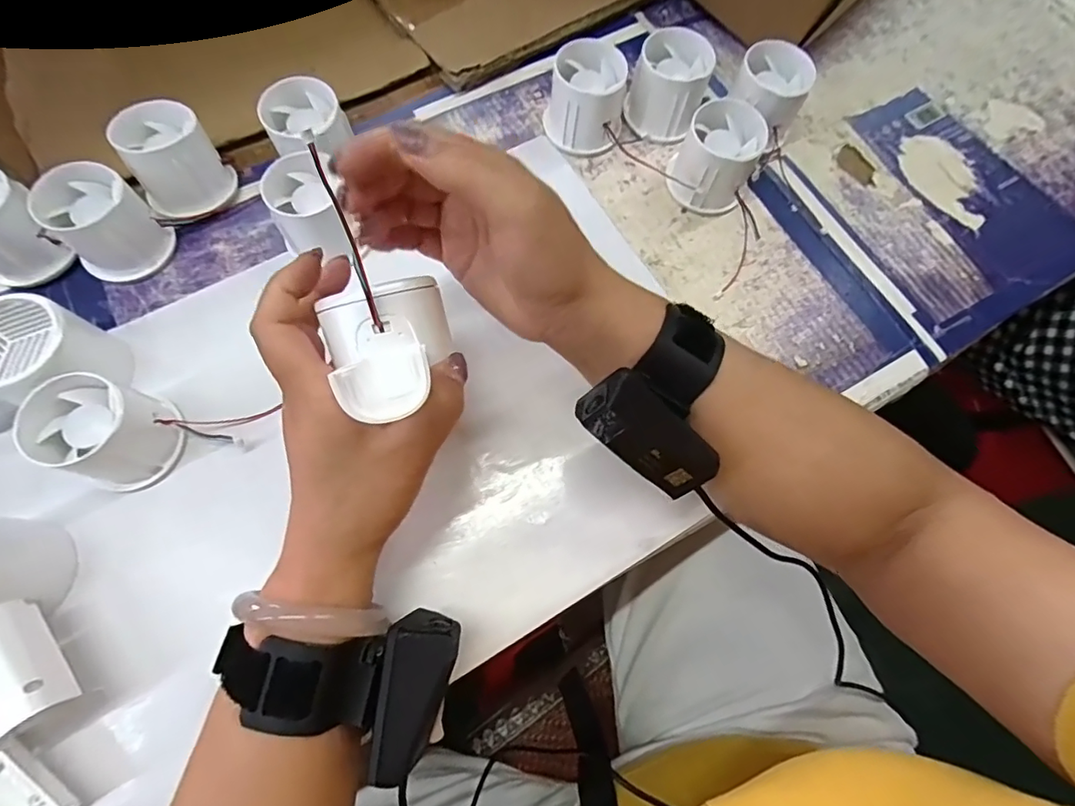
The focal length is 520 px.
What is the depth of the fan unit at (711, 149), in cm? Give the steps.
Edges: (746, 101), (689, 210)
Actual size ≈ 8.6 cm
Apparent size = √((746 − 689)² + (210 − 101)²) = 123 px
Depth = focal length × actual size / apparent size = 520 × 8.6 / 123 = 36.4 cm
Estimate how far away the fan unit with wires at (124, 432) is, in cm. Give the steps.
Edges: (54, 376), (234, 441)
Actual size ≈ 10.6 cm
Apparent size = √((234 − 54)² + (441 − 376)²) = 191 px
Depth = focal length × actual size / apparent size = 520 × 10.6 / 191 = 28.9 cm
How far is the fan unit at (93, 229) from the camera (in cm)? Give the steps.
Edges: (48, 170), (153, 274)
Actual size ≈ 9.4 cm
Apparent size = √((153 − 48)² + (274 − 170)²) = 148 px
Depth = focal length × actual size / apparent size = 520 × 9.4 / 148 = 33.0 cm
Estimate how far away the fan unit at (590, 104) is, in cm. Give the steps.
Edges: (595, 38), (576, 155)
Actual size ≈ 8.6 cm
Apparent size = √((595 − 576)² + (155 − 38)²) = 119 px
Depth = focal length × actual size / apparent size = 520 × 8.6 / 119 = 37.6 cm
